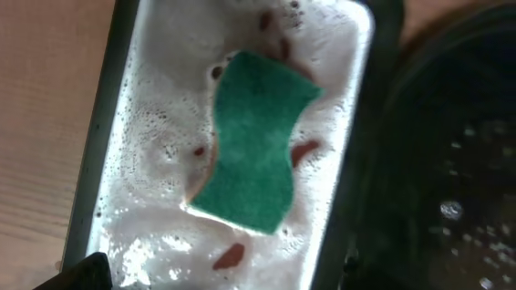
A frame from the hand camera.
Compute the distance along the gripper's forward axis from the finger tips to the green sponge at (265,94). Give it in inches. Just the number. 5
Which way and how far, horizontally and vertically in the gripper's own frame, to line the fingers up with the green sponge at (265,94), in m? right 0.03; up 0.03
